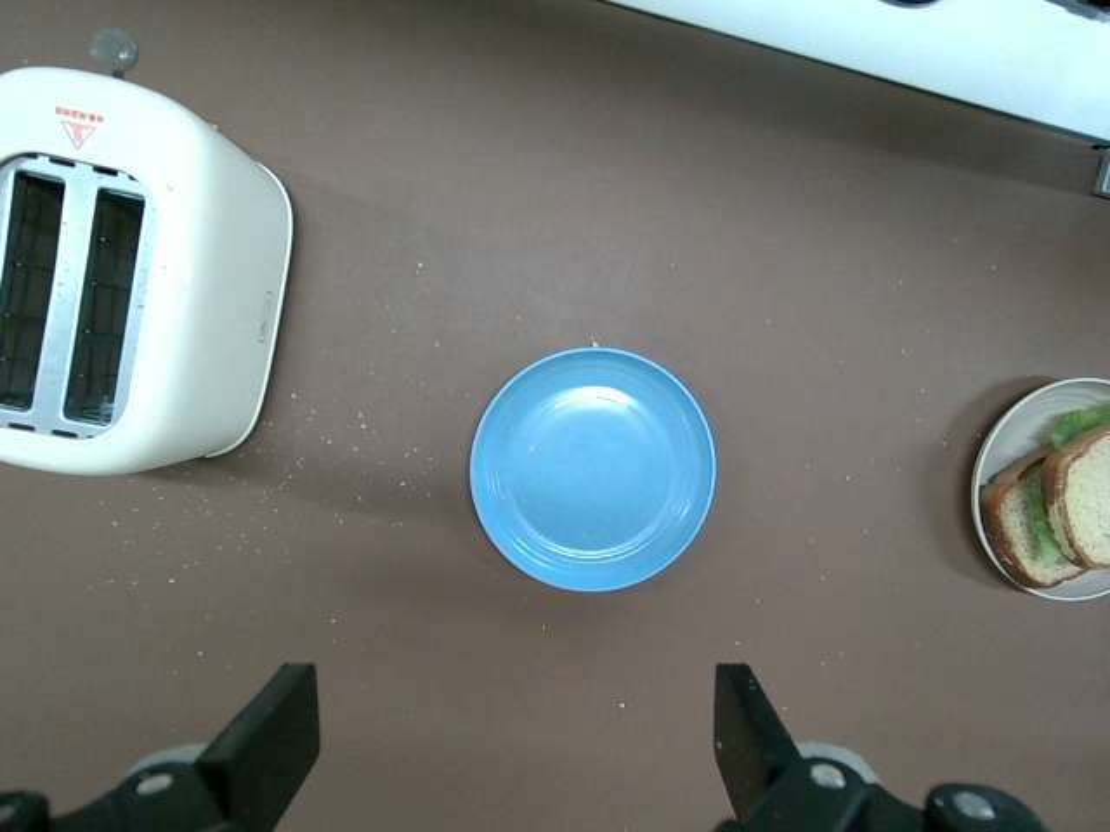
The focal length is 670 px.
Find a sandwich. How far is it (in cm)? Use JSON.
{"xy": [1046, 503], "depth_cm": 54.0}
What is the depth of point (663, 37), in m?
0.542
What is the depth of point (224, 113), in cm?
51.3
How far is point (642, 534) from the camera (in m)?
0.563
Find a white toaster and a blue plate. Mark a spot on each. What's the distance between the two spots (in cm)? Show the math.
White toaster: pixel (148, 233), depth ≈ 36.5 cm
Blue plate: pixel (592, 458), depth ≈ 55.6 cm
Difference in the image plane ≈ 28.5 cm
Depth difference = 55.6 − 36.5 = 19.1 cm
Distance = √(difference in the image plane² + depth difference²) = √(28.5² + 19.1²) = 34.3 cm
